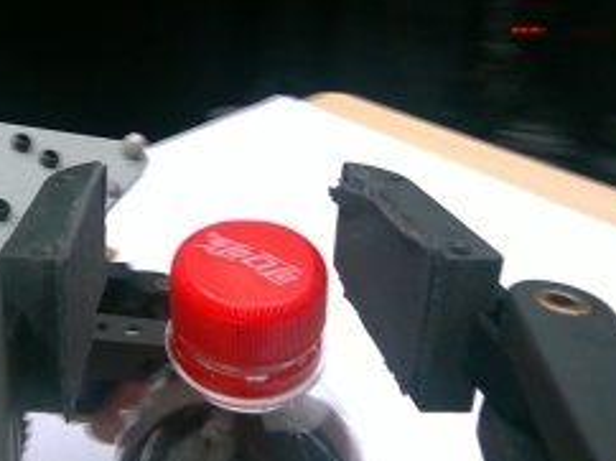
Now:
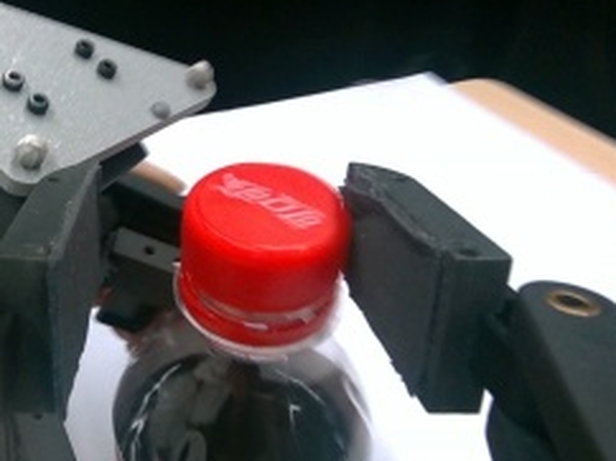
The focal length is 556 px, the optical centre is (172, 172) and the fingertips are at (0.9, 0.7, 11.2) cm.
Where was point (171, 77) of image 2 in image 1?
[108, 154]
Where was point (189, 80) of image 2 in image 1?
[124, 153]
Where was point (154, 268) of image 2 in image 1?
[111, 342]
